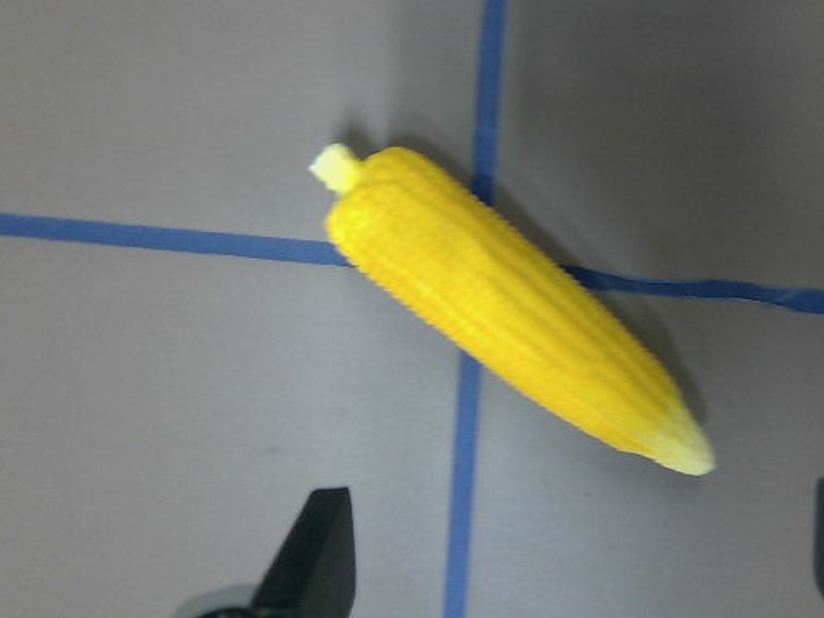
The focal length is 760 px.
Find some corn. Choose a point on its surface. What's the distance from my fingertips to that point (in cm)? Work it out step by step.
Where the fingertips would meet: at (578, 500), depth ≈ 16.0 cm
Corn: at (425, 241), depth ≈ 28.0 cm
Forward = object depth - fingertip depth = 28.0 - 16.0 = 12.0 cm
Right of the fingertips ≈ -4.7 cm
Down from the fingertips ≈ -5.3 cm
Distance = √(forward² + right² + down²) = √(12.0² + (-4.7)² + (-5.3)²) = 13.9 cm
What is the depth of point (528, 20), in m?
0.32
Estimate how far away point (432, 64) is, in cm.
31.7
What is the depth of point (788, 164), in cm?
32.2
